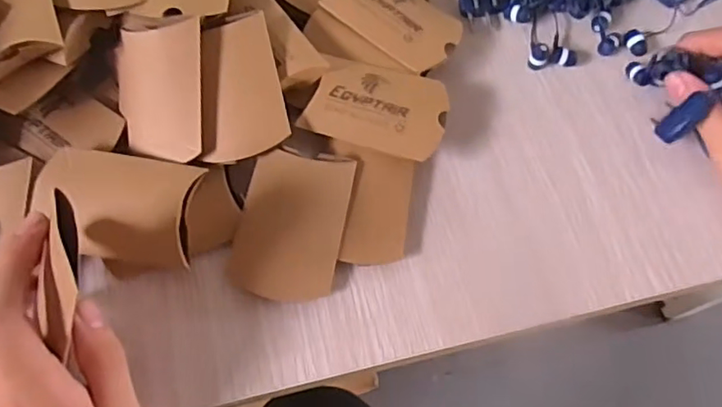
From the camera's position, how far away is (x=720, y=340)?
101.7cm

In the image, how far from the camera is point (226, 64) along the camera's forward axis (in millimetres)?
330

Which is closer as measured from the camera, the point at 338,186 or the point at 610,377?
the point at 338,186

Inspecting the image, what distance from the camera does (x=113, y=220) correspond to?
0.302 metres

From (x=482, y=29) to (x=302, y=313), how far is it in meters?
0.236

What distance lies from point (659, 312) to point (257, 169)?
0.962 m

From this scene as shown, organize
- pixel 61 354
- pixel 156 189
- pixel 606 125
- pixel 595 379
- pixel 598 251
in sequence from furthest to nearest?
pixel 595 379
pixel 606 125
pixel 598 251
pixel 156 189
pixel 61 354

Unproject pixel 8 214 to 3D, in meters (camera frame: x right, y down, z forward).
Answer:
(-0.185, 0.006, 0.302)

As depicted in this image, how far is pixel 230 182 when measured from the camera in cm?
32.5

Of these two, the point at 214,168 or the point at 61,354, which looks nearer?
the point at 61,354

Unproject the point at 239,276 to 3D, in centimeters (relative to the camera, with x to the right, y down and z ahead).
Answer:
(-6.7, 4.0, 31.5)

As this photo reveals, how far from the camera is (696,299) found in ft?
3.394

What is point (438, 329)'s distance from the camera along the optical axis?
31.3 cm

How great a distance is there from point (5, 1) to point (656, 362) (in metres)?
1.089

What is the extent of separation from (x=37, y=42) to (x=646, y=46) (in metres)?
0.389

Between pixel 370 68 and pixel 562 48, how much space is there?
138 millimetres

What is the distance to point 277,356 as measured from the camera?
30.2 cm

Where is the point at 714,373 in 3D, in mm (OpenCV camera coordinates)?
(619, 299, 1010)

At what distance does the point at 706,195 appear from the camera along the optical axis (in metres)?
0.363

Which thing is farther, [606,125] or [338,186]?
[606,125]

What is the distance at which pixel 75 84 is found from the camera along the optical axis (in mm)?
338

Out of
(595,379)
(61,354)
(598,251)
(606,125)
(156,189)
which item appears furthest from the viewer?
(595,379)

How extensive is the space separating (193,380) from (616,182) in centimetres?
27.6
